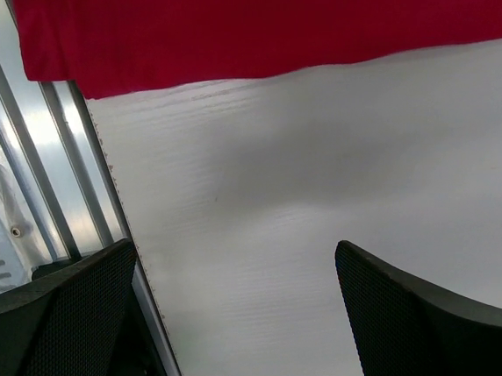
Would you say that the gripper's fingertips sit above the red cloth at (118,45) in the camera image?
No.
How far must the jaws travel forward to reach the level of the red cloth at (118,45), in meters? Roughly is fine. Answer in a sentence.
In the pointing direction, the distance still to close between the jaws and the red cloth at (118,45) is 0.12 m.
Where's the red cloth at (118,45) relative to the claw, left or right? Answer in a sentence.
Horizontally, the red cloth at (118,45) is offset from the gripper to the left.
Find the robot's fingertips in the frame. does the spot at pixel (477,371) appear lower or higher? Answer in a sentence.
The spot at pixel (477,371) is lower in the frame.
